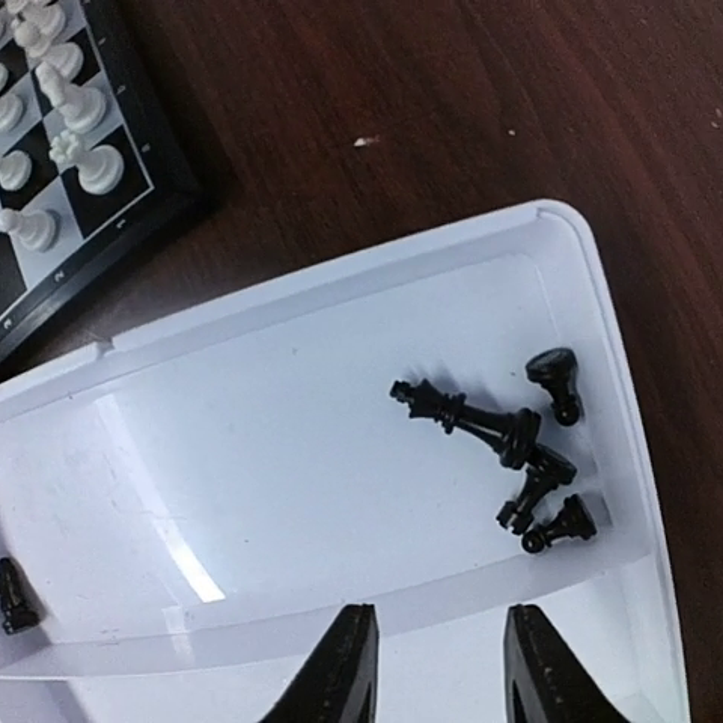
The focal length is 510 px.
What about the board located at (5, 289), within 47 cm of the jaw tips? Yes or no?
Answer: Yes
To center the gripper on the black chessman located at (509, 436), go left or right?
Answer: Right
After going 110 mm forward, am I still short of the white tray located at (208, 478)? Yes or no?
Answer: No
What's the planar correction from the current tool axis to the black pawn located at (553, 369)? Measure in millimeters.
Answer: Right by 35 mm, up by 23 mm
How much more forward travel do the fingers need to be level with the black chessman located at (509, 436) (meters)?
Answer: ~0.069 m
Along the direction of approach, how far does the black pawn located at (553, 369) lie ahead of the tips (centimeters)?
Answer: ~7.5 cm
